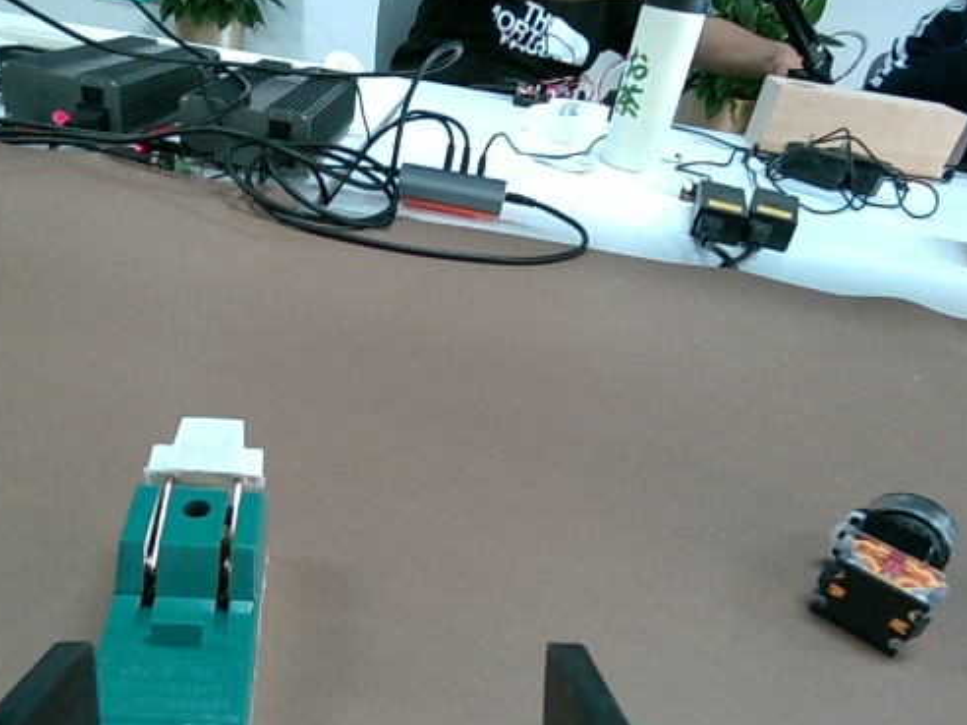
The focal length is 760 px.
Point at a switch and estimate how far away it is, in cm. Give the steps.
Position in the image: (187, 674)
Opposite edges: (101, 639), (255, 656)
Size in pixels = sqrt((255 - 101)^2 + (656 - 639)^2) = 155 px
True size ≈ 4.3 cm
Distance = focal length * true size / size in pixels = 760 * 4.3 / 155 = 21.1 cm
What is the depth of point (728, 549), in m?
0.329
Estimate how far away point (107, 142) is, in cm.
65.3
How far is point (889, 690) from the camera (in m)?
0.274
